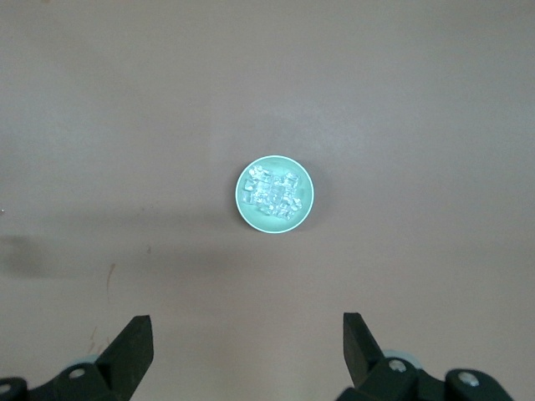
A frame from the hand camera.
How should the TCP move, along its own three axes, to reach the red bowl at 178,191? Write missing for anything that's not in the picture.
missing
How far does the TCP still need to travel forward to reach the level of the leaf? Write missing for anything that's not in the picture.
missing
